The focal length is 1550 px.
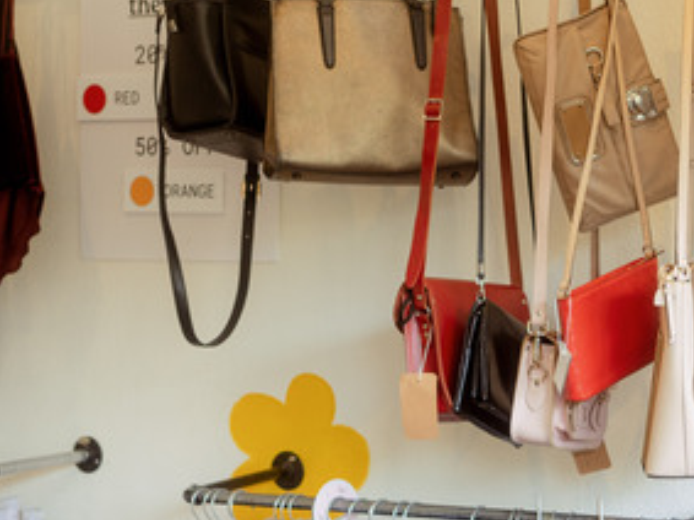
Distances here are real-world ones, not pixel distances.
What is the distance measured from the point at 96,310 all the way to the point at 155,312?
0.14m

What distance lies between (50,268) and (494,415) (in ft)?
3.90

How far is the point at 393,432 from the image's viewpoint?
2.76m

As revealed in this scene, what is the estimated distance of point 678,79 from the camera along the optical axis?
249cm

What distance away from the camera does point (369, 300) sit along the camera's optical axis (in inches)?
110

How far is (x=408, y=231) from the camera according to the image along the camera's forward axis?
2753 mm

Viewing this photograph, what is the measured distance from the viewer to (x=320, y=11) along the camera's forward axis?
2.37 metres

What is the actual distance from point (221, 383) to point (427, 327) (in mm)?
754

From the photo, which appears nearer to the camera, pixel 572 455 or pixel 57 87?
pixel 572 455

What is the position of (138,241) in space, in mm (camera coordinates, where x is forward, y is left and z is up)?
(3039, 401, 35)

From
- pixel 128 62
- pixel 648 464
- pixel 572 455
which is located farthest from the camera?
pixel 128 62

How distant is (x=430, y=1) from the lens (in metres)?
2.44

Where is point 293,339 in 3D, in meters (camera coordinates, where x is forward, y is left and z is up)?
(2.87, 0.10, -0.15)

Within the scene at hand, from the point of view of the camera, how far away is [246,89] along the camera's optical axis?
2.46 metres

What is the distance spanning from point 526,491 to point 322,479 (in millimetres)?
409

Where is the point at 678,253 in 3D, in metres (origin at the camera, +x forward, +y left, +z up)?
(2.11, -0.46, 0.01)

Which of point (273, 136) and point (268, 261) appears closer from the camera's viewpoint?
point (273, 136)

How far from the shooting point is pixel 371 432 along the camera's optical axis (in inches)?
110

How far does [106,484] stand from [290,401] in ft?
1.50

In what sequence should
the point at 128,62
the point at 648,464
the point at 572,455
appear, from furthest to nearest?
the point at 128,62 → the point at 572,455 → the point at 648,464

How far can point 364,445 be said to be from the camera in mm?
2791

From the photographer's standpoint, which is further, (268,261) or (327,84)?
(268,261)

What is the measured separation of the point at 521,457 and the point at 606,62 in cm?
74
